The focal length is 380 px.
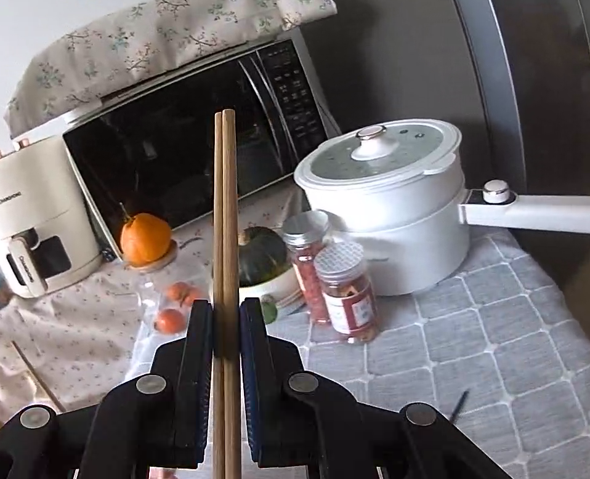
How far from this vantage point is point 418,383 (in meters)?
0.373

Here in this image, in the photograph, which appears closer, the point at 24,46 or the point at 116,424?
the point at 116,424

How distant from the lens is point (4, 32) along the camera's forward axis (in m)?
0.621

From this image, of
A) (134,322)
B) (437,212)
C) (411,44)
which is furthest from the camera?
(134,322)

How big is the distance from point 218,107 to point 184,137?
0.260ft

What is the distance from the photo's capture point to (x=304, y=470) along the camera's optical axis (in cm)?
32.1

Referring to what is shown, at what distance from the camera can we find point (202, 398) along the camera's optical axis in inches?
3.06

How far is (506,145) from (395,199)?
0.954 feet

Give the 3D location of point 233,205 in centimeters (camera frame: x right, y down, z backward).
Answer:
(-2.2, -1.2, -13.4)

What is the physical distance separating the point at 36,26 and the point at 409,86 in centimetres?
87.4

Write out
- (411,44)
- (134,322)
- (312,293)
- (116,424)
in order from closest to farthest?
(116,424), (312,293), (411,44), (134,322)

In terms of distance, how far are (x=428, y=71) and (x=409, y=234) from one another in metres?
0.362

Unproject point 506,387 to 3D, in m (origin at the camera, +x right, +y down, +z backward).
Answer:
(0.219, 0.149, -0.320)

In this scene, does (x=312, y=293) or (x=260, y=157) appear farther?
(x=260, y=157)

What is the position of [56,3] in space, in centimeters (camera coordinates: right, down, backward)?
(-55.9, -58.0, -65.7)

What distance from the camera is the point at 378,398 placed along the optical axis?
374mm

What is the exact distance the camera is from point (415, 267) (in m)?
0.461

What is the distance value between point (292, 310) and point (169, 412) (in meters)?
0.468

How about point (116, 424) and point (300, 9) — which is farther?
point (300, 9)

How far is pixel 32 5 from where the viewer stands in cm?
63.0

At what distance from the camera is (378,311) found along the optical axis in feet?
1.607

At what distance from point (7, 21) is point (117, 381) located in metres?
0.901

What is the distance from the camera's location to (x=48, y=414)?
5.9 cm
